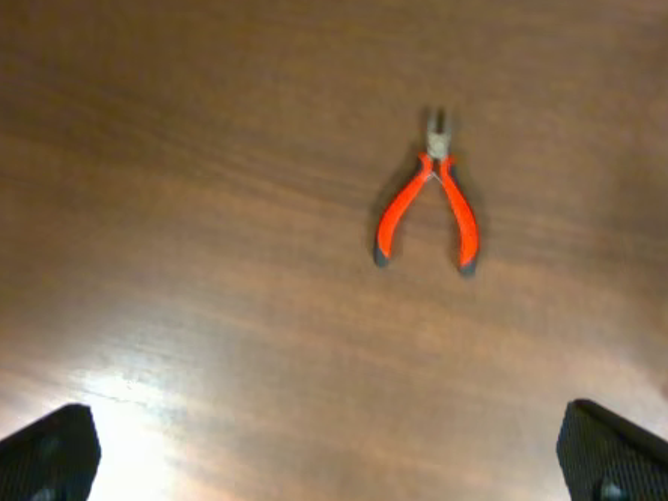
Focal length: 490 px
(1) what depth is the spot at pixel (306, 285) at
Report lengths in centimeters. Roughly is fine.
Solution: roughly 36 centimeters
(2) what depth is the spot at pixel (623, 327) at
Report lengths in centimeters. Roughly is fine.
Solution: roughly 33 centimeters
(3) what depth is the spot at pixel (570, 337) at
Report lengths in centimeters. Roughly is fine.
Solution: roughly 33 centimeters
